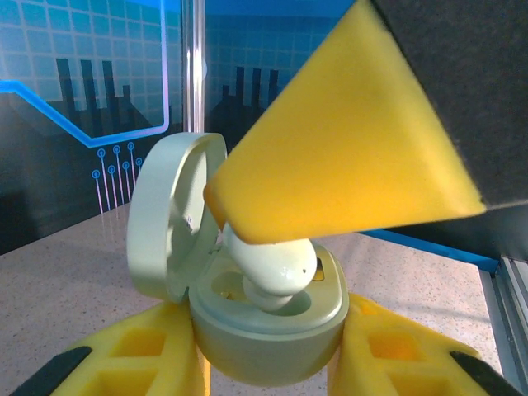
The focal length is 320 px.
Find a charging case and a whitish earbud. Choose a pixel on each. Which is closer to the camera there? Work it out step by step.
Charging case: pixel (178, 261), depth ≈ 8.6 cm
Whitish earbud: pixel (277, 270), depth ≈ 6.2 cm
Compare the depths: 6.2 < 8.6
Answer: whitish earbud
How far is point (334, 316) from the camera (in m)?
0.07
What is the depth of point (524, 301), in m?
0.50
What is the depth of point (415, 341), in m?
0.06
